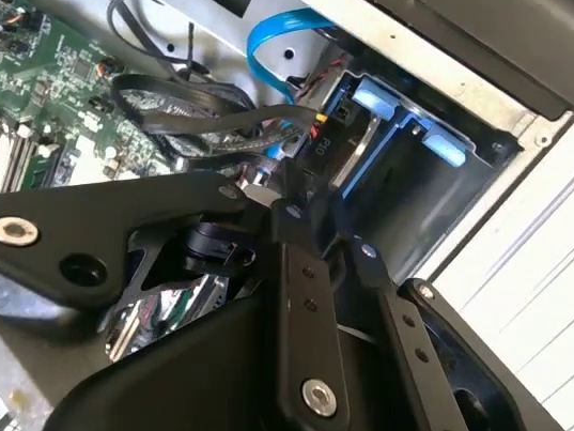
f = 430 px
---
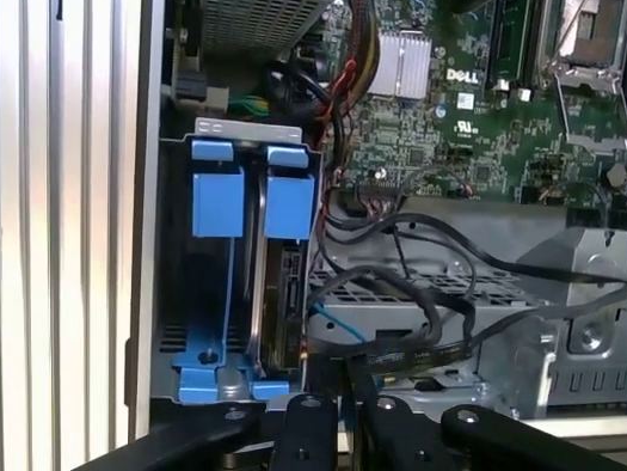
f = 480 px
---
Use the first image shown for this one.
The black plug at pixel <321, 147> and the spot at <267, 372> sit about 0.110 m from each other.
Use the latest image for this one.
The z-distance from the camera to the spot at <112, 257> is 0.333 m.
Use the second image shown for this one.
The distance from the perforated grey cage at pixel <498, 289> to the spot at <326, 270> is 0.123 m.
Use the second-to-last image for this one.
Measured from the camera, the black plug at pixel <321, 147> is 0.166 m away.
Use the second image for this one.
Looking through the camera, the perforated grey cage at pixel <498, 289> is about 0.341 m away.
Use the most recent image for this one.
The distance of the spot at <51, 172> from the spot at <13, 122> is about 0.040 m.
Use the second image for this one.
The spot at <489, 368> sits 0.295 m from the camera.
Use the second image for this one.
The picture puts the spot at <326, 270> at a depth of 0.353 m.
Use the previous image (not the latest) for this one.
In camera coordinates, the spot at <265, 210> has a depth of 0.124 m.
